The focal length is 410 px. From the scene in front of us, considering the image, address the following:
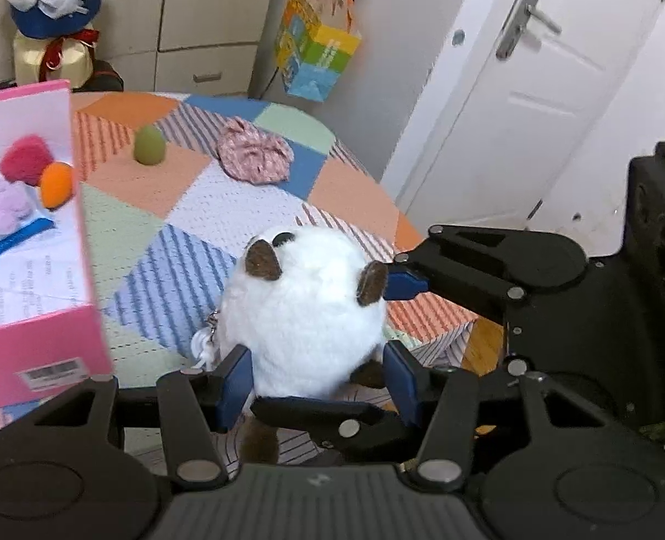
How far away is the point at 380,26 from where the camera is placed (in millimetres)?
789

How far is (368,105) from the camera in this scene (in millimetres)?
895

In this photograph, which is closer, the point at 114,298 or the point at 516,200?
the point at 114,298

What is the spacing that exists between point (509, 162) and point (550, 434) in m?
1.255

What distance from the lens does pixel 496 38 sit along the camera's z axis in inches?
28.59

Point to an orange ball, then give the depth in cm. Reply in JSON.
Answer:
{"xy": [55, 184], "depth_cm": 33.7}

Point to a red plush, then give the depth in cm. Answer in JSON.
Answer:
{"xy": [24, 159], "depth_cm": 32.6}

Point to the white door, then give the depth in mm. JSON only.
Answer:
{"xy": [559, 71], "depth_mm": 906}

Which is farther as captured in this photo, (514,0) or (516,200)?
(516,200)

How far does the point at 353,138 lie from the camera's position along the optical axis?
0.965 m

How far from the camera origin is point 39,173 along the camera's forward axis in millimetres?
344

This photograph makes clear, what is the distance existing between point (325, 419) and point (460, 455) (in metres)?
0.086

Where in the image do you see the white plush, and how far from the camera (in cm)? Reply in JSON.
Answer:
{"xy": [306, 313], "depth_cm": 15.4}

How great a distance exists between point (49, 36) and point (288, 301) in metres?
0.801

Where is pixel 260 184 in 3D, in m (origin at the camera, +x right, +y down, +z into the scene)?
(-0.086, -0.102, 0.479)

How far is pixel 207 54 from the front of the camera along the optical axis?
3.528ft

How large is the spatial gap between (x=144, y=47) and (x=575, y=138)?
144.0cm

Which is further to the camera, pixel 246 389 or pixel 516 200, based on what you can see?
pixel 516 200

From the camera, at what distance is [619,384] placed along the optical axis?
0.118 m

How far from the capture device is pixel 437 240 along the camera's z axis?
21.1 cm

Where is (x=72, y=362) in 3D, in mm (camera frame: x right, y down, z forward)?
(-171, 63, 228)

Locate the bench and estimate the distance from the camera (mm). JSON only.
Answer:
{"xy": [224, 203], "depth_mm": 439}
